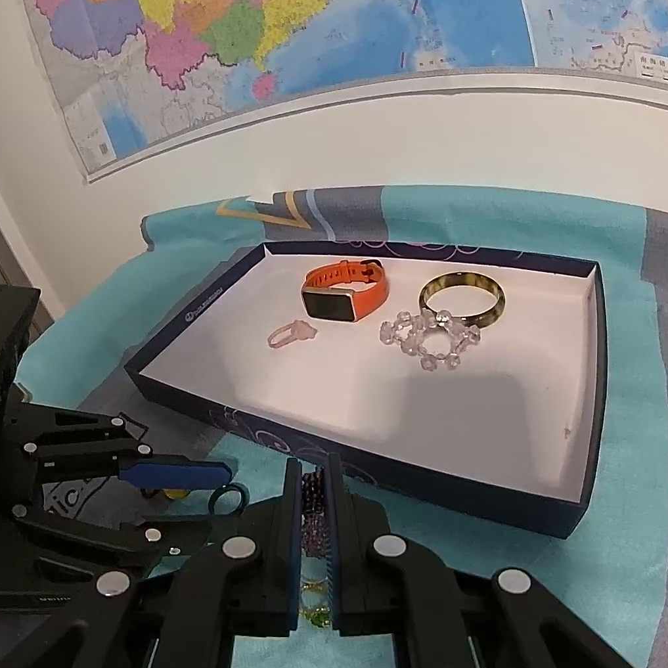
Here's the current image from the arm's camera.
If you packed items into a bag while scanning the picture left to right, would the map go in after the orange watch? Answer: No.
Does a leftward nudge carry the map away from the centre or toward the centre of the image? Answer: Away from the centre.
